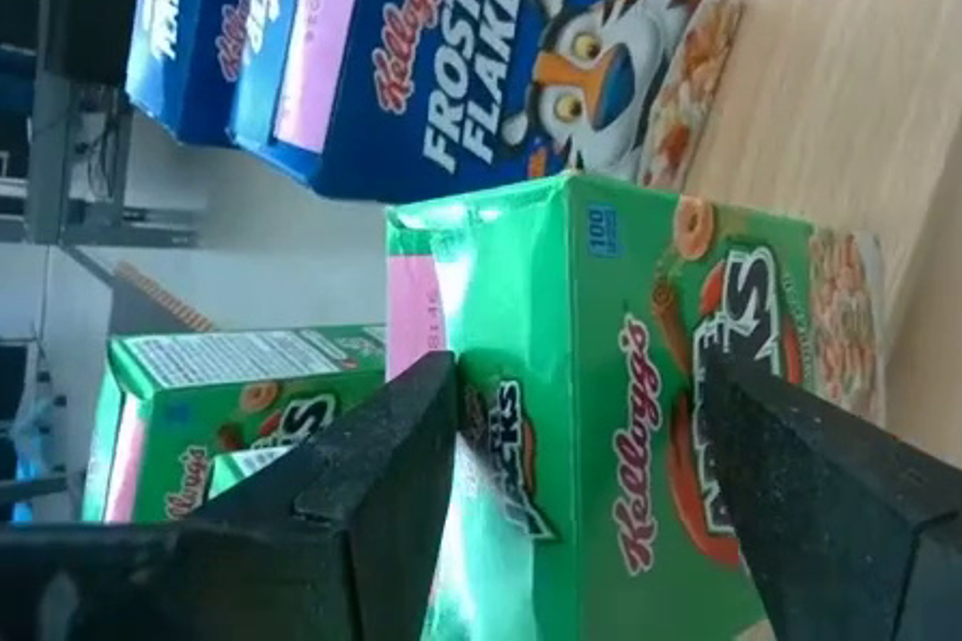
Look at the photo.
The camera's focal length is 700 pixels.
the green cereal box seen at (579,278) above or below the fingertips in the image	above
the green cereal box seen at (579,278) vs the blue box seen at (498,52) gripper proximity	the green cereal box
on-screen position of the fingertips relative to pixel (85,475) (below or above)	above
